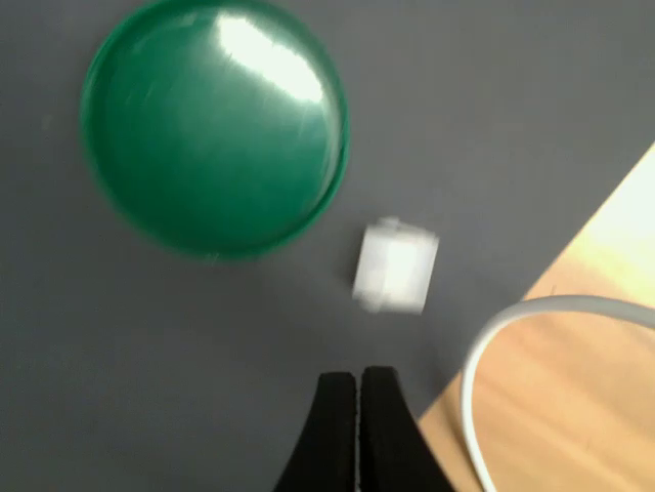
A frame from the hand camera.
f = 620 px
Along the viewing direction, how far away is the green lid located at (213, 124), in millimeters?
211 mm

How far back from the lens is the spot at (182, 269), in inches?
8.7 in

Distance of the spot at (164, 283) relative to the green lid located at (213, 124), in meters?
0.059 m

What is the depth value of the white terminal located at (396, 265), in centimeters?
20.6 cm

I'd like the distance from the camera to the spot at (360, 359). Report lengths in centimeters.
22.5 cm

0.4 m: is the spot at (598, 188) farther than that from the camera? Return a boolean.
false

